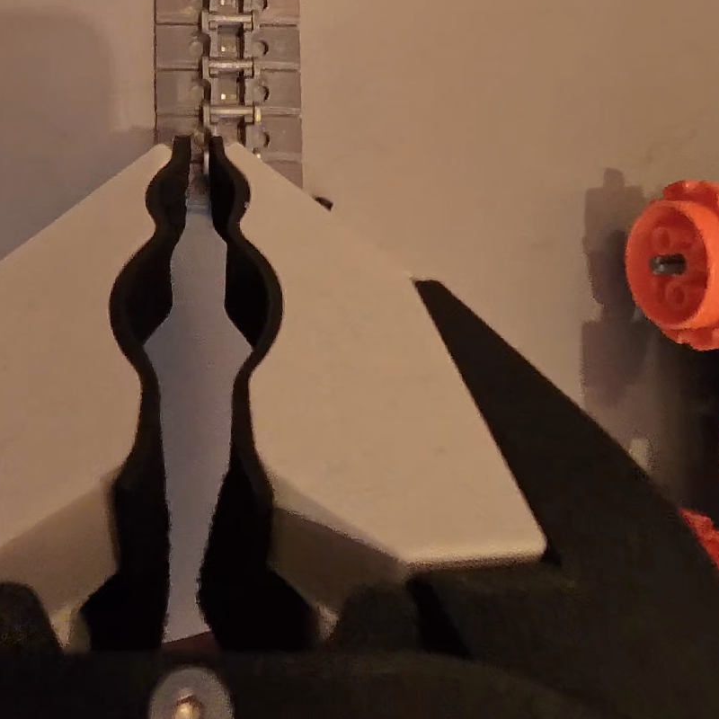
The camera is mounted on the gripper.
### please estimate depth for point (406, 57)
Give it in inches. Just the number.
7.6

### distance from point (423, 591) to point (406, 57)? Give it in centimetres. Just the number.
16.0

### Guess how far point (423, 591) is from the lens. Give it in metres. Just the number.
0.069

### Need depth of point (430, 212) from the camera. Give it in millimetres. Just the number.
200

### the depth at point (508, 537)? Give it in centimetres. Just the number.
7.4

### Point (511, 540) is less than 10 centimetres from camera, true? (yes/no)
yes

